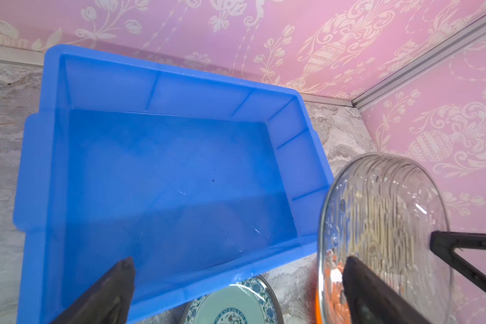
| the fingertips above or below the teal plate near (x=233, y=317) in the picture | above |
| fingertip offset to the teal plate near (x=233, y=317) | 0.7cm to the left, 23.8cm down and 10.4cm forward |
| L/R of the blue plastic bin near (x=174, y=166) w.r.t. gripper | left |
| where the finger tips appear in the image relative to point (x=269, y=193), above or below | below |
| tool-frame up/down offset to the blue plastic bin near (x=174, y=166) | 9.5cm down |
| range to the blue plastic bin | 33.3cm |
